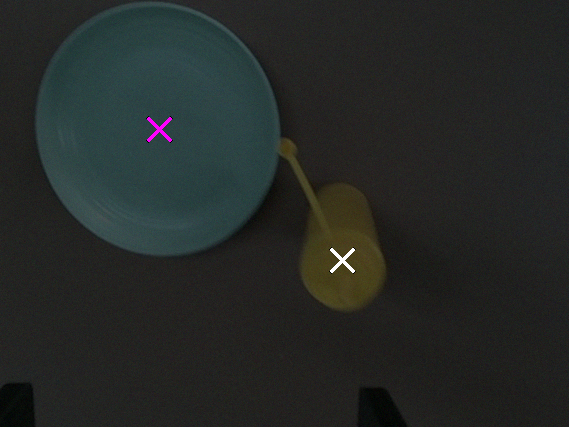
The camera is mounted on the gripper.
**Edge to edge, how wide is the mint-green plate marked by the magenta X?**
around 199 mm

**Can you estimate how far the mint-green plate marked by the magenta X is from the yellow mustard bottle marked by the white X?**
around 212 mm

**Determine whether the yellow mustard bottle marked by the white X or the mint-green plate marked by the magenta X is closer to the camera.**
the yellow mustard bottle

